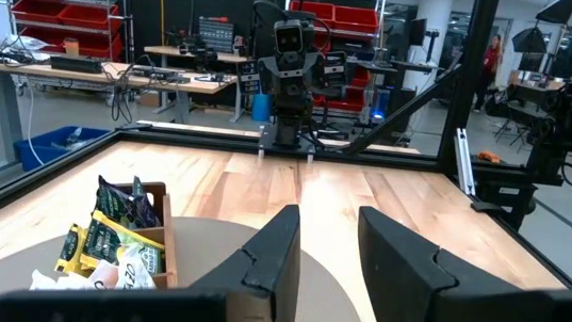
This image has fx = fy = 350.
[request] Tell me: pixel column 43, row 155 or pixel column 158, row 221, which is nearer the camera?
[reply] Pixel column 158, row 221
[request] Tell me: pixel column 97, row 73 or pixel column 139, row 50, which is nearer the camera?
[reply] Pixel column 97, row 73
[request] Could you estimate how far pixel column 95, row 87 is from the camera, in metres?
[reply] 2.13 meters
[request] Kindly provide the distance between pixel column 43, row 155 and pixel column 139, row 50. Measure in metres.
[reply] 2.53 meters
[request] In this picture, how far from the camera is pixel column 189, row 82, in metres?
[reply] 2.11 meters
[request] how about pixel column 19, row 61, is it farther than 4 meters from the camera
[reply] No
